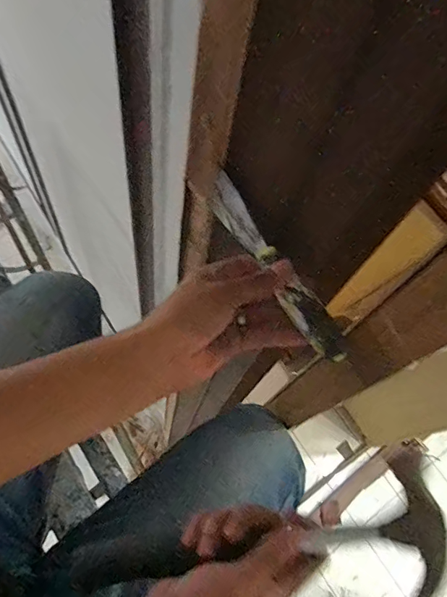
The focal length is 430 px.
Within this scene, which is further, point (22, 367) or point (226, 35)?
point (22, 367)

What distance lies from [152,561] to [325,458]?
2.342m

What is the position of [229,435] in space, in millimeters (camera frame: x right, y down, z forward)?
(7, 164, 514)

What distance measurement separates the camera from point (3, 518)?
42.1cm

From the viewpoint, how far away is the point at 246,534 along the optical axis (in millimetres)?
326

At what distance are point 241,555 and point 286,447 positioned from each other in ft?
0.701

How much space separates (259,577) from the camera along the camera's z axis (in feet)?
1.010

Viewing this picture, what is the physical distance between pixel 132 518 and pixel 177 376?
237 mm

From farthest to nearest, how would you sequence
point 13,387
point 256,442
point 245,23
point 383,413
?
point 383,413
point 256,442
point 13,387
point 245,23

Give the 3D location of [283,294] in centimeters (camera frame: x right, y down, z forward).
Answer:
(4.9, -0.3, 35.1)

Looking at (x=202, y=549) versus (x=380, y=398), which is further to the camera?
(x=380, y=398)

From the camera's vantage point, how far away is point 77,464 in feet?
2.548

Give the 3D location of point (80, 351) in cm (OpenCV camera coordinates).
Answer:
(-10.0, 3.7, 30.1)

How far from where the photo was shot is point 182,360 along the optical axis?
0.997ft

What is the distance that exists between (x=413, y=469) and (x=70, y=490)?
25.04 inches

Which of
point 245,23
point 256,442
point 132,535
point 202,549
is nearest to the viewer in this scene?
point 245,23

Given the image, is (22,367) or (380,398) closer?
(22,367)

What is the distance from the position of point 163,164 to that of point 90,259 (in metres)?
1.913

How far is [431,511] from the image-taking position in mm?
309

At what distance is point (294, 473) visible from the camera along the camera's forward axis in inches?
20.82

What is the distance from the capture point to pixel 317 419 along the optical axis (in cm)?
238.9

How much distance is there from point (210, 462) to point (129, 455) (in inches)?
12.69

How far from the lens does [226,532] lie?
0.330 metres
